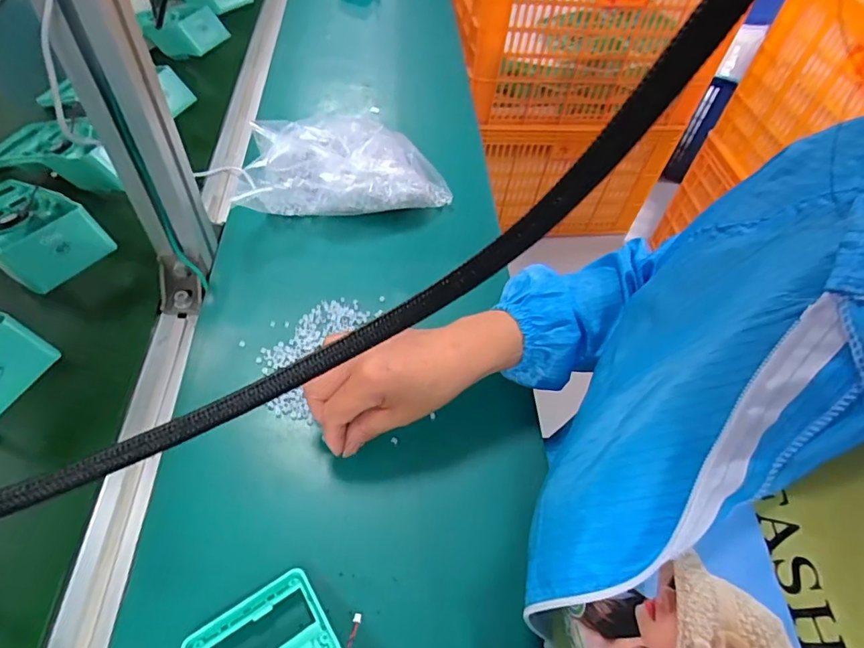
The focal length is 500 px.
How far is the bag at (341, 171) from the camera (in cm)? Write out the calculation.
Endpoints: (230, 198), (450, 189)
Real size: about 24.4 cm
Size in the image = sqrt((450 - 230)^2 + (198 - 189)^2) = 220 px
Depth = focal length * real size / size in the image = 500 * 24.4 / 220 = 55.5 cm
